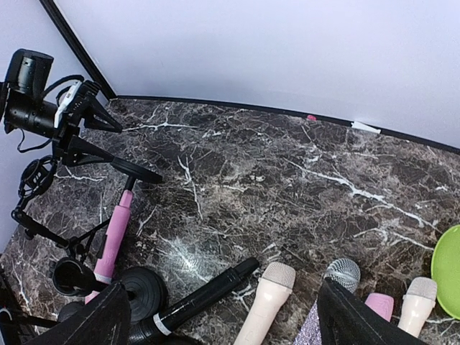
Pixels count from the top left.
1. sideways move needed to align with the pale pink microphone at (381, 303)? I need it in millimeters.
196mm right
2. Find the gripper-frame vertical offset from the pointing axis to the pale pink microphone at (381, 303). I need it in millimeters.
160mm down
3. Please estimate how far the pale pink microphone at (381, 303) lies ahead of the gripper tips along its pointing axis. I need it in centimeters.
7.9cm
